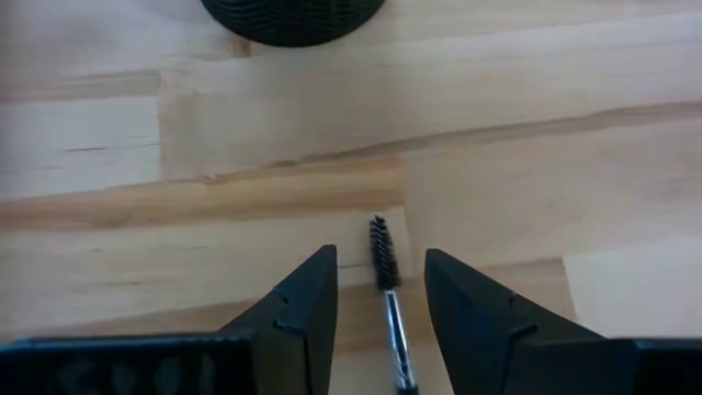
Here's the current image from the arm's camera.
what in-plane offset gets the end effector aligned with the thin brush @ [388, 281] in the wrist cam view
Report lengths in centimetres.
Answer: right: 0.1 cm, down: 0.6 cm
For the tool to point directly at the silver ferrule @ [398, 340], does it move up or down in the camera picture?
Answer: down
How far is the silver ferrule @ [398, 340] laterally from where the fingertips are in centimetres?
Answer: right: 0.4 cm
